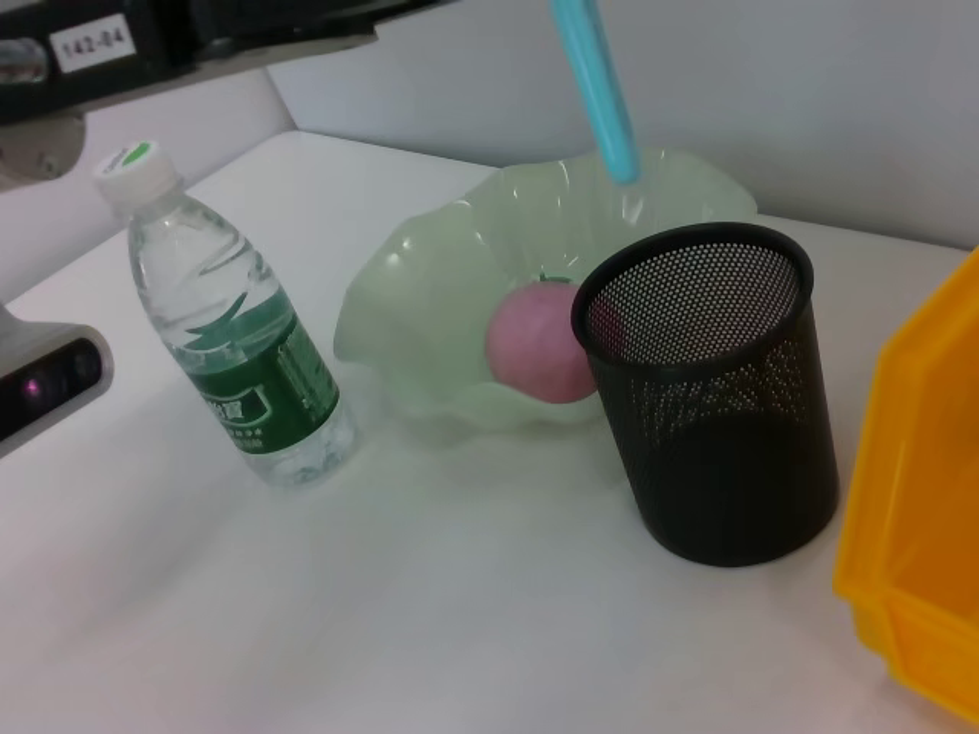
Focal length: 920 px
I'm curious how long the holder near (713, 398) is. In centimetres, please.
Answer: Judging from the image, the holder near (713, 398) is about 12.9 centimetres long.
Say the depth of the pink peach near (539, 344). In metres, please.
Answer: From the viewpoint of this photo, the pink peach near (539, 344) is 0.417 metres away.
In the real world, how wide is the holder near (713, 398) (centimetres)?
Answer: The width across the holder near (713, 398) works out to 7.5 centimetres.
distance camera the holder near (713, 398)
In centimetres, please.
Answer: Along the camera's viewing axis, the holder near (713, 398) is 30.1 centimetres out.
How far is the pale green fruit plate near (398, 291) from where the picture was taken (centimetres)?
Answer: The pale green fruit plate near (398, 291) lies at roughly 51.5 centimetres from the camera.
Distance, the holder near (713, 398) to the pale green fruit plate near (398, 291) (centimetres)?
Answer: The direct distance between the holder near (713, 398) and the pale green fruit plate near (398, 291) works out to 25.4 centimetres.
